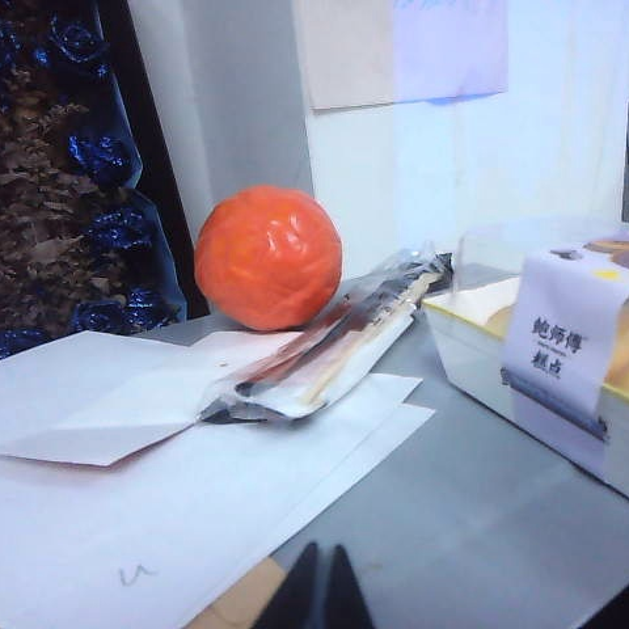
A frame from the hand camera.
I need to line up with the box at pixel (621, 380). How far sideways in m? Tell me briefly. 0.072 m right or so.
how far till the fingertips are even with the wrapped packet at pixel (334, 346)
I need it in m. Tell me briefly. 0.165 m along the approach axis.
Depth of the orange ball at pixel (269, 256) from the viewer in m? Answer in a sentence. The camera is 0.285 m from the orange ball at pixel (269, 256).
aim check on the orange ball at pixel (269, 256), tolerance 0.03 m
Write 1 for yes and 0 for no. 0
